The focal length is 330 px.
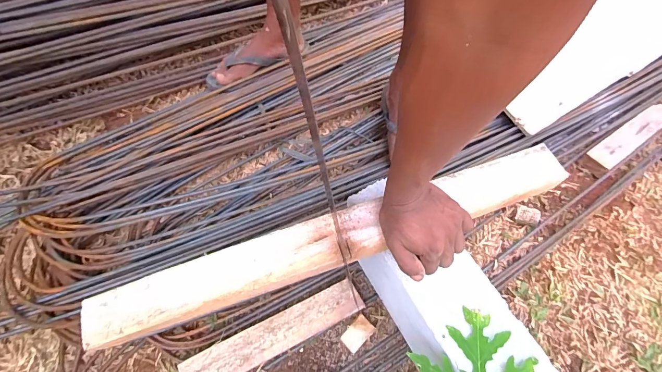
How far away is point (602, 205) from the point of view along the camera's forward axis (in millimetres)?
733

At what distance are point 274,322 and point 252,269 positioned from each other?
0.730ft

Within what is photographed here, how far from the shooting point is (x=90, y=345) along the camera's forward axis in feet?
1.25

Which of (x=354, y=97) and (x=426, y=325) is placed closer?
(x=426, y=325)

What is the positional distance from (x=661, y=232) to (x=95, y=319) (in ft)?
3.56

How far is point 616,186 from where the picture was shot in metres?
0.76

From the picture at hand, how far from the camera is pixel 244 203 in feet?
2.25

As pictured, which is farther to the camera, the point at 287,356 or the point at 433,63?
the point at 287,356

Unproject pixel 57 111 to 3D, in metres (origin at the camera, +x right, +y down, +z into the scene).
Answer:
(-0.651, -0.176, 0.792)

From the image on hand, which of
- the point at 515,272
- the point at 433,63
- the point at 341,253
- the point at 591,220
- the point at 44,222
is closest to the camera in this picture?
the point at 433,63

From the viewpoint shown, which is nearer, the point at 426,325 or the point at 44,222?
the point at 426,325

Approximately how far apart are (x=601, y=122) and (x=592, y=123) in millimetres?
19

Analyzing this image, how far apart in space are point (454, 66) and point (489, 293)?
1.061 feet

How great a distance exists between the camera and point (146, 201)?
68.7cm

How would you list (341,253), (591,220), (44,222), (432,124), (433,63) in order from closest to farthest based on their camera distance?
1. (433,63)
2. (432,124)
3. (341,253)
4. (44,222)
5. (591,220)

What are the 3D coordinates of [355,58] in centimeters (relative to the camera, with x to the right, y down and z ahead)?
(6.3, -33.3, 87.2)

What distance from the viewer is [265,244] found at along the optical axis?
0.42 meters

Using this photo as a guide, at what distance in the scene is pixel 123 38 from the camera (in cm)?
86.7

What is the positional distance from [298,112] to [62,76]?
1.957ft

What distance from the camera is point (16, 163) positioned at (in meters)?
0.75

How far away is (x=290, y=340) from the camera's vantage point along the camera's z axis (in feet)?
1.89

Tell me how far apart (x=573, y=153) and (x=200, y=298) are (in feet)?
2.88

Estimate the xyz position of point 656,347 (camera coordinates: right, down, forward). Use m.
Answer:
(0.602, 0.300, 0.617)
